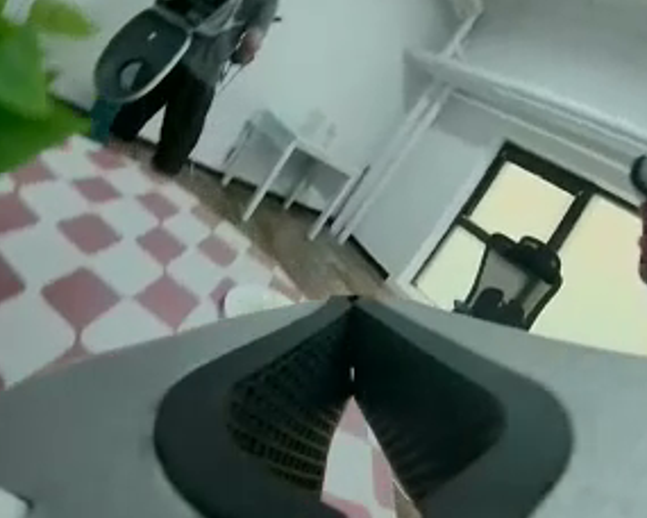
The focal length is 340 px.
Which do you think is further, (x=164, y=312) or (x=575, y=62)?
(x=575, y=62)

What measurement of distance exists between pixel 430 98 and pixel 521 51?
1.040 metres

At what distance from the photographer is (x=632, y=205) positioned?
2.189m

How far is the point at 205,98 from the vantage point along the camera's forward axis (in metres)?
1.461

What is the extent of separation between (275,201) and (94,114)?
1808mm

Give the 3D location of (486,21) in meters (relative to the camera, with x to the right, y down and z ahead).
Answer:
(1.730, -2.380, 2.723)

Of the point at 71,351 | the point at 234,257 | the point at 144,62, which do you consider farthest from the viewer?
the point at 144,62

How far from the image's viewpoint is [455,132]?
306.2cm

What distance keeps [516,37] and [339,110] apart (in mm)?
1940

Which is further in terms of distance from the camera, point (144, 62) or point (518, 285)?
point (518, 285)

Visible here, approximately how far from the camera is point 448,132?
3108mm

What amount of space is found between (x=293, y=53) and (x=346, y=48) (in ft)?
1.714

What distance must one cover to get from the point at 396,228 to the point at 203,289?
3.056 meters

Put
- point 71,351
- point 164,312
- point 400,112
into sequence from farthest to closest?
point 400,112, point 164,312, point 71,351

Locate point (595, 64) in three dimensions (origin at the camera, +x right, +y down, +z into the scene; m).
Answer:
(2.327, -1.467, 2.042)

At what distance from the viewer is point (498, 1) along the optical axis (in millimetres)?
2604

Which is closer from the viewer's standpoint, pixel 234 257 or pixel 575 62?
pixel 234 257

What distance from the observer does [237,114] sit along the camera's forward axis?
2553 millimetres

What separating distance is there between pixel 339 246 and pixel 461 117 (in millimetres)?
1800

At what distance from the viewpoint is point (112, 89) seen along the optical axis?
1.168 metres

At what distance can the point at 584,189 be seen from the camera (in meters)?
2.437

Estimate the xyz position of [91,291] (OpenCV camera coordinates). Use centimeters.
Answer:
(-25.0, 4.9, 35.7)

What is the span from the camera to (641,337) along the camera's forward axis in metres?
2.208
